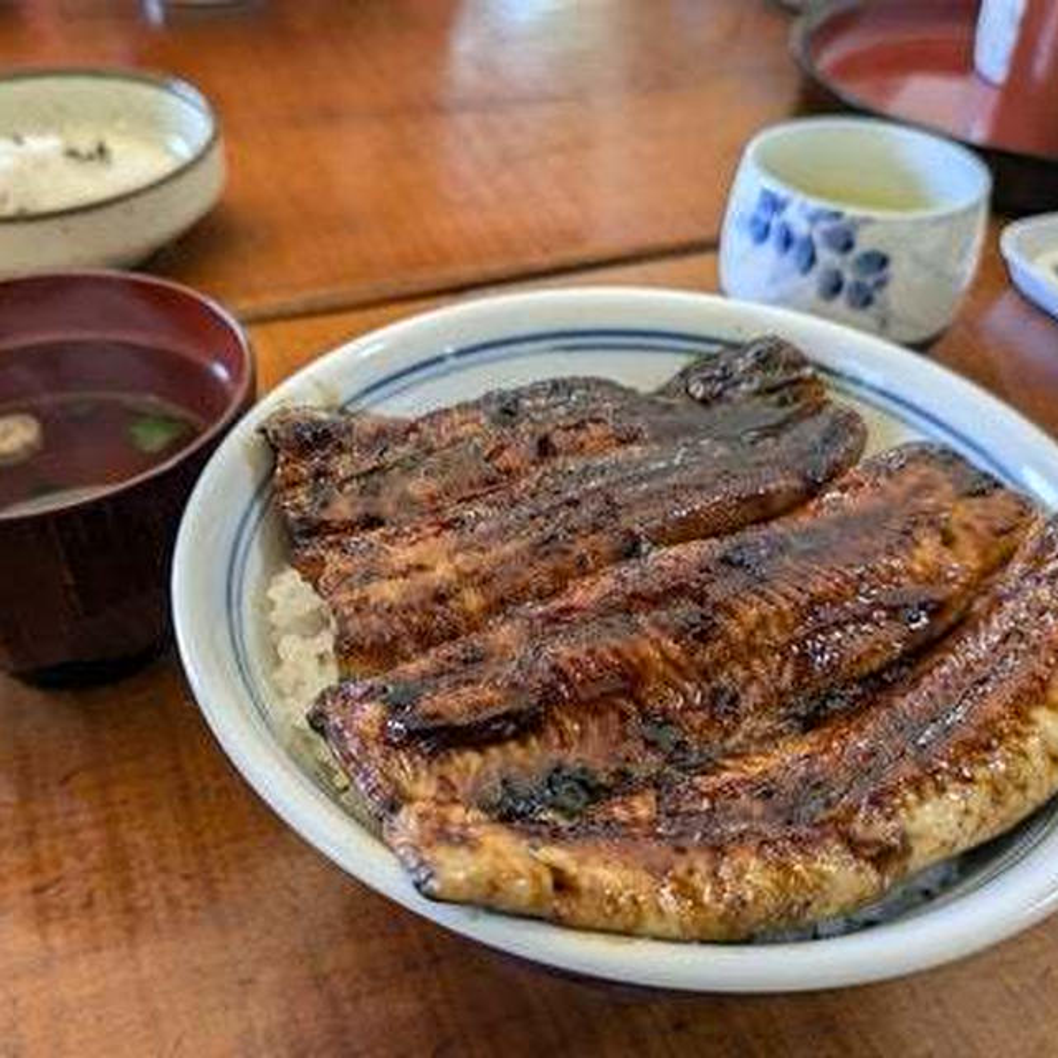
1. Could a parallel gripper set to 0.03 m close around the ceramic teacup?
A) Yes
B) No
B)
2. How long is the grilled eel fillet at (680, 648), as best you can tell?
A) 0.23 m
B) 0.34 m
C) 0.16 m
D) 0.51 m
C)
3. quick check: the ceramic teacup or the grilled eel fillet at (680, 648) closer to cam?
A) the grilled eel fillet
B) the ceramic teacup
A)
